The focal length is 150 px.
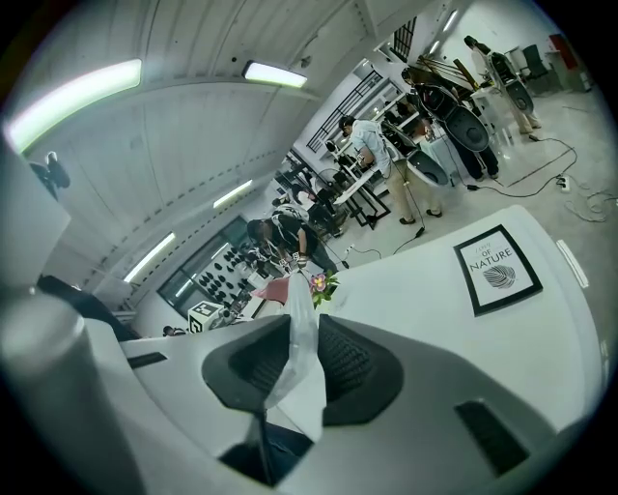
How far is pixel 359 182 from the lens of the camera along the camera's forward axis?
2.44 metres

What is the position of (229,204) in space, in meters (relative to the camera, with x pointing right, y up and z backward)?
(-2.573, 1.293, -4.244)

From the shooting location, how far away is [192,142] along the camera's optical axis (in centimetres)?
143.9

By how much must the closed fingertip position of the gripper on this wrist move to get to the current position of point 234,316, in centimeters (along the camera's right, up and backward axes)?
(-19.9, -14.1, -24.2)

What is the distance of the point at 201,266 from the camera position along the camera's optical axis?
362.0 cm

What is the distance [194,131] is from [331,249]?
3.19m

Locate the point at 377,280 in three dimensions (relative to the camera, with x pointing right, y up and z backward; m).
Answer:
(0.236, -0.126, -0.480)

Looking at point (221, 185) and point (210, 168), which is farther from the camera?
point (221, 185)

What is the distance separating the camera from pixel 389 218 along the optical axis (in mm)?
2282

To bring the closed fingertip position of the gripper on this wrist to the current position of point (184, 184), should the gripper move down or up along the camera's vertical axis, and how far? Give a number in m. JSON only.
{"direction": "up", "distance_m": 1.085}

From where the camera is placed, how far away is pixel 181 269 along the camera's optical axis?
3248 mm

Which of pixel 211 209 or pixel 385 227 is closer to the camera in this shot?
pixel 385 227

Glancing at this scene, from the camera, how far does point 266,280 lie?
156.83 inches

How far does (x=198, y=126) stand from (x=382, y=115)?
302.8cm

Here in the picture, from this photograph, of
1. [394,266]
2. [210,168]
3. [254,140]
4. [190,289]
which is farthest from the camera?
[190,289]

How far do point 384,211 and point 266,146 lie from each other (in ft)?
10.56

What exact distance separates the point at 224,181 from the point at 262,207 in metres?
1.98

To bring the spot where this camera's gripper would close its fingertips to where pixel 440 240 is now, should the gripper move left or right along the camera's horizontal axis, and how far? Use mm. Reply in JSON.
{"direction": "right", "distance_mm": 412}

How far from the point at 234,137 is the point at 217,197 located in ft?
5.68

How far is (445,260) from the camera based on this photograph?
0.31 metres

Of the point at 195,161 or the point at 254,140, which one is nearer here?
the point at 195,161

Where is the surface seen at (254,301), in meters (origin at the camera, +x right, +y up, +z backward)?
(-1.644, -1.665, -4.028)

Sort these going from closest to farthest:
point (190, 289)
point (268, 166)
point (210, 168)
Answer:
point (210, 168), point (190, 289), point (268, 166)

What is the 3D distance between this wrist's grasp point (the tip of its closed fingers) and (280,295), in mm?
1616

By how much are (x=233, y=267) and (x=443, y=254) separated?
188.06 inches

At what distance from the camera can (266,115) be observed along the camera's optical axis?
2188 mm

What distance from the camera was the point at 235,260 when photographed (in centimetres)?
429.5
